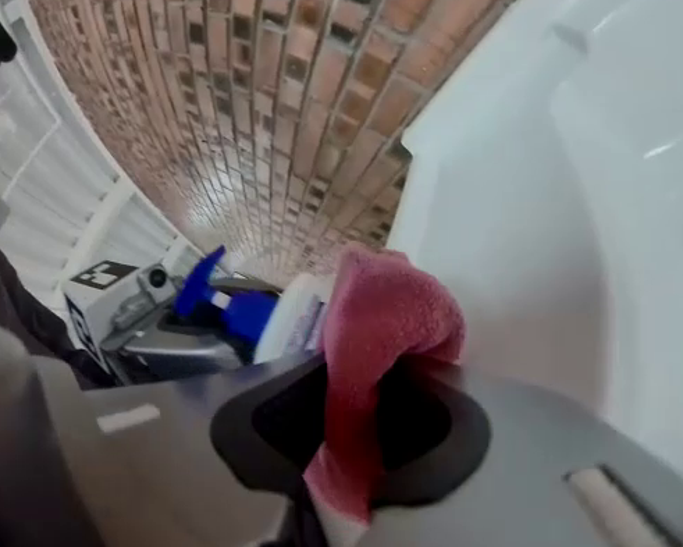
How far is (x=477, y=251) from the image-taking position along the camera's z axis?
151mm

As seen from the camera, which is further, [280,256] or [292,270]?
[292,270]

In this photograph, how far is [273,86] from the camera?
30.8cm

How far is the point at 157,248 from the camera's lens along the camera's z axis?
2.963 metres

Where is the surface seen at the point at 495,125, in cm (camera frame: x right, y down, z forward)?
(16.1, -15.0, 15.4)

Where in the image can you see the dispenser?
[277, 313]

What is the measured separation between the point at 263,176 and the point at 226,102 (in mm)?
263

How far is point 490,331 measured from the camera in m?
0.118

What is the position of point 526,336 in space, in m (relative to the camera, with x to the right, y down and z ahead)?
(0.104, 0.039, 0.095)

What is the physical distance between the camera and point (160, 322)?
126 mm

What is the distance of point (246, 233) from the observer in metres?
1.284

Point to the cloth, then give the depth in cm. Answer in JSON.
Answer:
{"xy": [379, 322], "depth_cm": 9.0}

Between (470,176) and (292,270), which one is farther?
(292,270)

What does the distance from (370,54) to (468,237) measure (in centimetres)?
30.1

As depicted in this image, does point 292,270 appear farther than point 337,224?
Yes

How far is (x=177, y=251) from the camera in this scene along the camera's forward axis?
345.8 centimetres

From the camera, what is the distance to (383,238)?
723 mm

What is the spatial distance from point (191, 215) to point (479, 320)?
6.251 feet

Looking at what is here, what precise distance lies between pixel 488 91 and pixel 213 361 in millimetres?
366
